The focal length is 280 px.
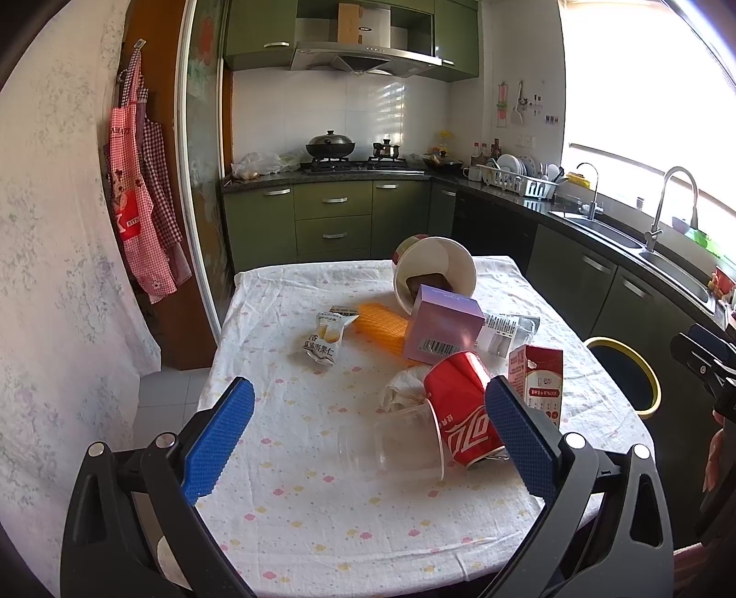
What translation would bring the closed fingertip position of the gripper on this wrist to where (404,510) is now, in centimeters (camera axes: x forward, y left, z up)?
(6.8, -3.5, -14.8)

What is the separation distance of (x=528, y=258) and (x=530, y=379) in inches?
39.59

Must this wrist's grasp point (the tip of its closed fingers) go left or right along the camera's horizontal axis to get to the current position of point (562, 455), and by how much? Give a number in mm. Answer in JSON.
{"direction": "right", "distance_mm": 57}

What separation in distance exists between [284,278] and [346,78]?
1.899 meters

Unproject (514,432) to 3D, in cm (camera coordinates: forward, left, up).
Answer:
(7.9, -5.1, -4.4)

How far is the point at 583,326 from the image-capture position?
809 mm

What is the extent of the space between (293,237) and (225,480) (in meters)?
1.508

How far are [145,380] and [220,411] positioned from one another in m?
1.503

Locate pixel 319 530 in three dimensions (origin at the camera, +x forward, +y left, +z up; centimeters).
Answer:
(18.0, 3.8, -19.2)

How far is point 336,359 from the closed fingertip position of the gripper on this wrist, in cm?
22.9

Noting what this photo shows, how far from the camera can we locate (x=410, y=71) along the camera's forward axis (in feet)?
4.982

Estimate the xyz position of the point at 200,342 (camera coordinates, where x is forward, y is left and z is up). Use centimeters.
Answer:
(111.7, 74.3, -17.6)

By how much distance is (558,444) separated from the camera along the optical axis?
6.2 centimetres

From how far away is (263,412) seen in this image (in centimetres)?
28.6

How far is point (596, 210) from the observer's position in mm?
986

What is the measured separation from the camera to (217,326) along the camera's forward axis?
1095mm

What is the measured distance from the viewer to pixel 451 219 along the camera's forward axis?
153.3cm

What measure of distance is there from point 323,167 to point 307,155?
0.278 meters

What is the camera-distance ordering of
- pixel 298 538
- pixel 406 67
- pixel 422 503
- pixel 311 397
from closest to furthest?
pixel 298 538
pixel 422 503
pixel 311 397
pixel 406 67

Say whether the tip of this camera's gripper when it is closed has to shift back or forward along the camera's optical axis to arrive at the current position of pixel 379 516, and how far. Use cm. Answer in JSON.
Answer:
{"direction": "forward", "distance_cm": 6.4}

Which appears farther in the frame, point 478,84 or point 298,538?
point 478,84

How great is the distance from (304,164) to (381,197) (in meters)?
0.619

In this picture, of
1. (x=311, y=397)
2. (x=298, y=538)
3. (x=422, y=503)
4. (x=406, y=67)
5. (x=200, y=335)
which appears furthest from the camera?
(x=406, y=67)

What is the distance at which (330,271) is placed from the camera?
535mm

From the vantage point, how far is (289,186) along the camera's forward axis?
56.34 inches

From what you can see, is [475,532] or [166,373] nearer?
[475,532]

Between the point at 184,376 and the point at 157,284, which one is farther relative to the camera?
the point at 184,376
